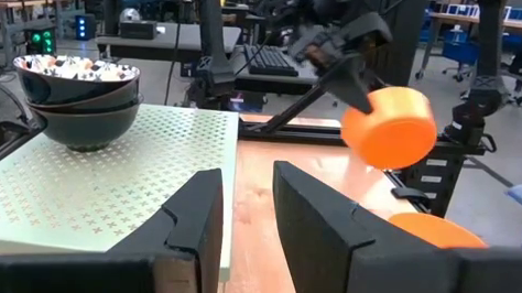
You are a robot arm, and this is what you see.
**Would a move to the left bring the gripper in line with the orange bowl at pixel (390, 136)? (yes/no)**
no

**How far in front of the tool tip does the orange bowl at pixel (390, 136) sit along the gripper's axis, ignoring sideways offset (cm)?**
32.9 cm

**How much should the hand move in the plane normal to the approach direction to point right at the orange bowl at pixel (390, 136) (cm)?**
22.3 cm right, 13.2 cm down

